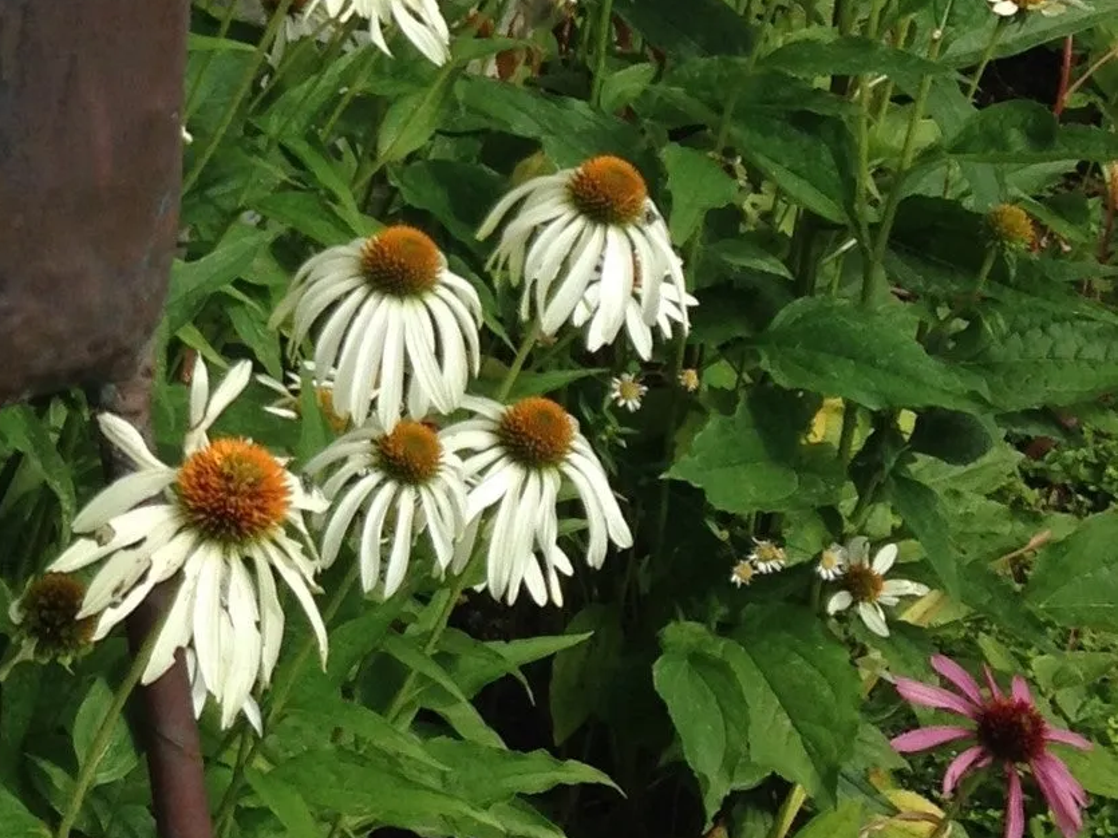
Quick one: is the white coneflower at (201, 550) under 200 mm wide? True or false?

True

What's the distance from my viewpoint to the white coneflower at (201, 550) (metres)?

1.208 m from the camera.

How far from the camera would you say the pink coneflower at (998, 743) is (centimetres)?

Roughly 160.5 cm from the viewpoint.

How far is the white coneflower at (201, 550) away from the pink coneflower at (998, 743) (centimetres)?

Approximately 52.4 cm.

